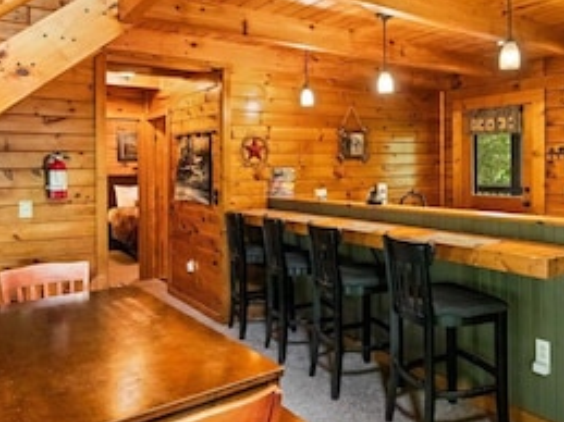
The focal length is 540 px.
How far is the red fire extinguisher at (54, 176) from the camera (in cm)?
375.0
